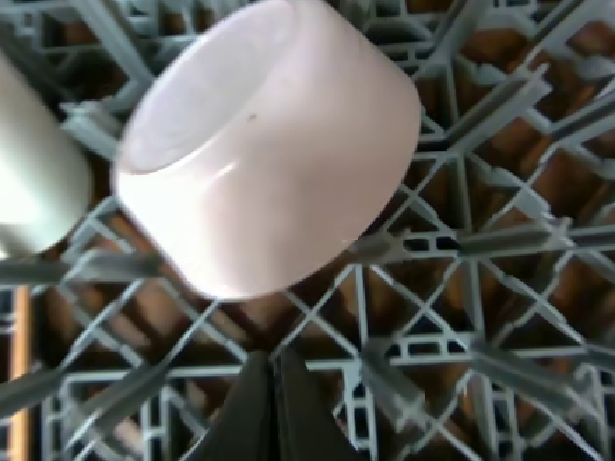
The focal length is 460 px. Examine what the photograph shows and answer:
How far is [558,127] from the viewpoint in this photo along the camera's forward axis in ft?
0.746

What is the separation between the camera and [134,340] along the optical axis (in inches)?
8.98

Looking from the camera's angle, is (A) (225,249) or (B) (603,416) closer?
(A) (225,249)

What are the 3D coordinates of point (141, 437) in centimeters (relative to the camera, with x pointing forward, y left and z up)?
(21.4, 8.0, -10.1)

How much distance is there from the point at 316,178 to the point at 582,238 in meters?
0.148

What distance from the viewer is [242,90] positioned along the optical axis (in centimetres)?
13.3

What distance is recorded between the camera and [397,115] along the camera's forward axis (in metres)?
0.144

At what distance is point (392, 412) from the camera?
15.3 centimetres

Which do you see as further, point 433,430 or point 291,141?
point 433,430

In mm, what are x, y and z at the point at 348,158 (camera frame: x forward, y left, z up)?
(135, -12, 21)

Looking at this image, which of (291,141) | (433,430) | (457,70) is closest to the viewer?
(291,141)

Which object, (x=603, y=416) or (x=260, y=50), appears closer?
(x=260, y=50)

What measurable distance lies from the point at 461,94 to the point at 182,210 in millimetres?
169

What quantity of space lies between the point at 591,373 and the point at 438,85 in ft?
0.512

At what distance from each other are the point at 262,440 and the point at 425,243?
179mm

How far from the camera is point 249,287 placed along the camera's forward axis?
145 mm

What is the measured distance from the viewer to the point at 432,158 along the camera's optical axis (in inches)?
9.15

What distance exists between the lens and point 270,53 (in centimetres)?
13.6

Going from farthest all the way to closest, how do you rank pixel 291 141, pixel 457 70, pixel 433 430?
pixel 457 70, pixel 433 430, pixel 291 141

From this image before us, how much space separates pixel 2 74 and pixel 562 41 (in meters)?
0.251

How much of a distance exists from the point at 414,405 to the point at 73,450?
17.1cm

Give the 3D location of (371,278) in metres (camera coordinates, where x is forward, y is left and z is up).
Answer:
(0.230, -0.031, -0.024)

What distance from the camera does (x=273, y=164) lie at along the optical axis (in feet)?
0.421
